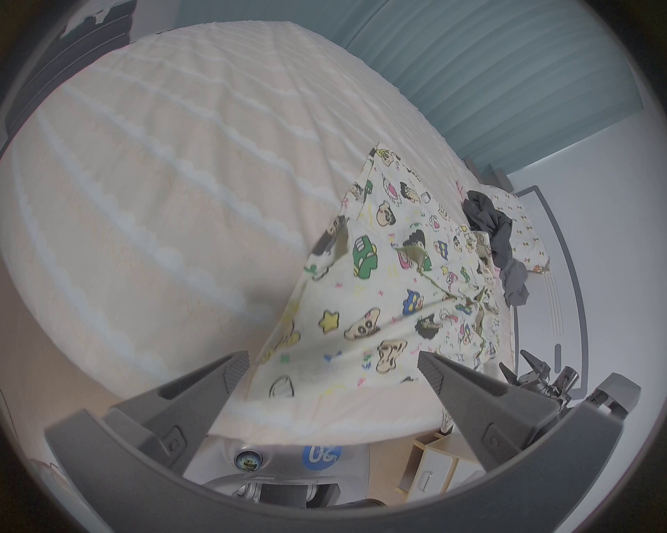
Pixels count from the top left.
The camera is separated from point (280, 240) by 16.5 cm.
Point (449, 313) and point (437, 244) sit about 13.7 cm from each other.
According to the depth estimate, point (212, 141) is 14.9 cm from the camera.
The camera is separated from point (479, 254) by 48.5 cm.
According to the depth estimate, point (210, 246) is 13.0 cm from the camera.
